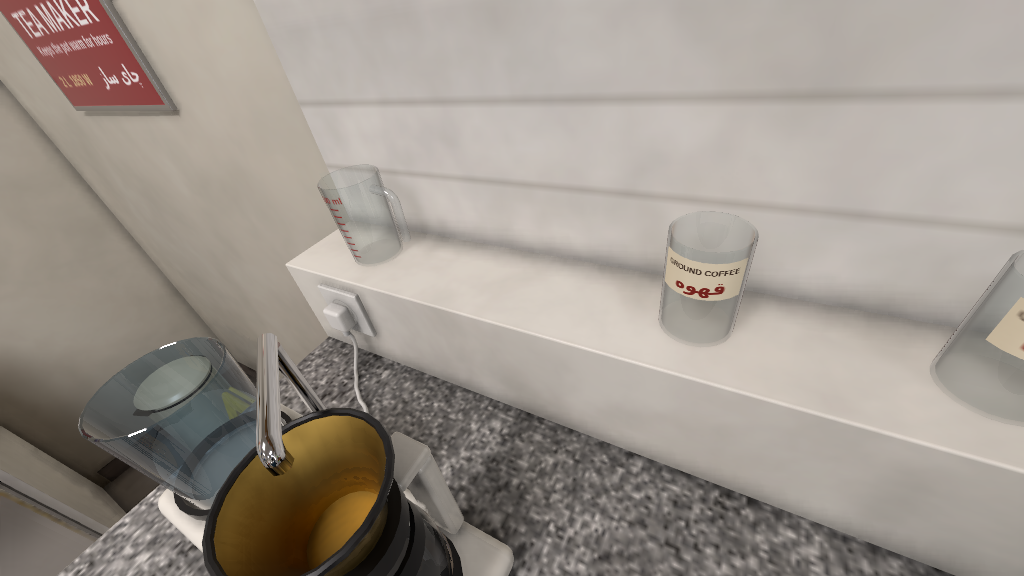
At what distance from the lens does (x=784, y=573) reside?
0.378 m

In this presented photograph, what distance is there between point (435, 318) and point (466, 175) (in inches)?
7.71

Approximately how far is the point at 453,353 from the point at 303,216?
0.498m

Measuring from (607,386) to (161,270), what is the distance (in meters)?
1.919

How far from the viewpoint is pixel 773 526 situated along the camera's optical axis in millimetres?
409

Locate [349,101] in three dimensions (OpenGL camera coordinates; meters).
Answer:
(-0.227, 0.261, -0.561)

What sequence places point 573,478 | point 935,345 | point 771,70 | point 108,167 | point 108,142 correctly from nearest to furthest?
1. point 771,70
2. point 935,345
3. point 573,478
4. point 108,142
5. point 108,167

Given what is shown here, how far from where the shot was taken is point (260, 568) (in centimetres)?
24.5

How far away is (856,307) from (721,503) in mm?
246

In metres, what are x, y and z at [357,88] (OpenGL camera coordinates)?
(-0.208, 0.268, -0.540)

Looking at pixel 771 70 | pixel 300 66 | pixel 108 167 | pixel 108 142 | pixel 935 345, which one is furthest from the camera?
pixel 108 167

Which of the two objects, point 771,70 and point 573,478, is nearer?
point 771,70

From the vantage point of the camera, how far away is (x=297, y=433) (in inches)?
11.72

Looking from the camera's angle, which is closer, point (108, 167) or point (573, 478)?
point (573, 478)

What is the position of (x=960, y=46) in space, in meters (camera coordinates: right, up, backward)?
(0.299, 0.161, -0.268)

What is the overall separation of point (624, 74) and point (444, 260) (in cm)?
33.2

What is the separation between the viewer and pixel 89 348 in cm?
147.0

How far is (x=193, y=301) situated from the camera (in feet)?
5.451

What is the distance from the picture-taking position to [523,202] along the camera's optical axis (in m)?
0.522

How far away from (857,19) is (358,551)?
49.2 centimetres

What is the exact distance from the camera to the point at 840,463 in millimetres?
344

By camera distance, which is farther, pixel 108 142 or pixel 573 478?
pixel 108 142

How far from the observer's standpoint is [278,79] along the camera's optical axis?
0.612 m
